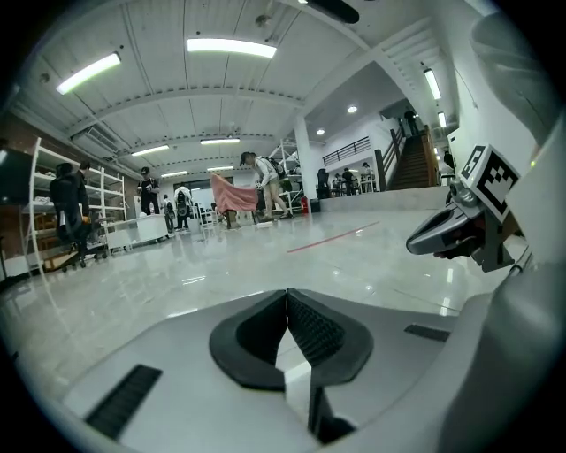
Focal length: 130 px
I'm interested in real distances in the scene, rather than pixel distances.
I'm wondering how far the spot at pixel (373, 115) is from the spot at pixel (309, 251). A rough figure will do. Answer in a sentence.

The spot at pixel (309, 251) and the spot at pixel (373, 115) sit about 9.2 m from each other.

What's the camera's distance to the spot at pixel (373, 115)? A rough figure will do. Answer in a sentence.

Seen from the camera, the spot at pixel (373, 115) lies at a depth of 5.3 m.

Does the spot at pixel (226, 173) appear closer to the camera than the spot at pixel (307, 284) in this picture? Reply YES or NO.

NO

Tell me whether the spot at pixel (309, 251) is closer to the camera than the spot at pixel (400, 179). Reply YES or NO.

YES

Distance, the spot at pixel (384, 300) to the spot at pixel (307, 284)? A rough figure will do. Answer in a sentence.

The Euclidean distance from the spot at pixel (384, 300) to the spot at pixel (307, 284) measures 0.2 m.

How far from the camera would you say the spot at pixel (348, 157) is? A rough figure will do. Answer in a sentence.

The range from the camera to the spot at pixel (348, 157) is 7.5 m.

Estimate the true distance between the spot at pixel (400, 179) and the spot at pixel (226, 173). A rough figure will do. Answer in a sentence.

The spot at pixel (226, 173) lies at a distance from the spot at pixel (400, 179) of about 6.8 m.

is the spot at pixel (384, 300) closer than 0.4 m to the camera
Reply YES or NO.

YES

